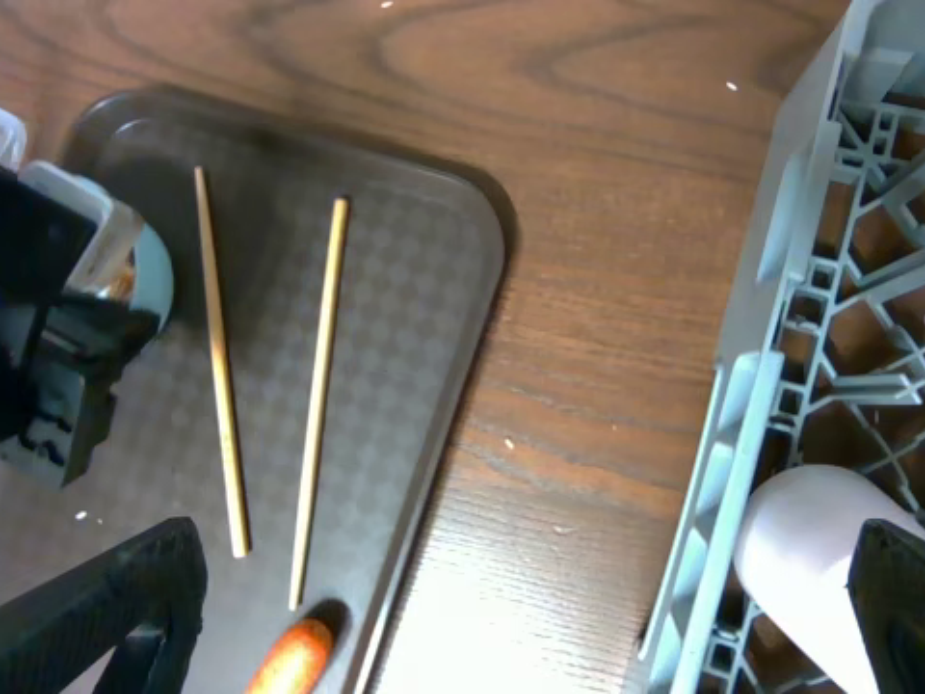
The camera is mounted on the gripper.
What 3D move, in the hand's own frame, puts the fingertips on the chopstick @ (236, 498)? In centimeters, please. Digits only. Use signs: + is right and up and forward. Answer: [-18.1, -16.8, 22.8]
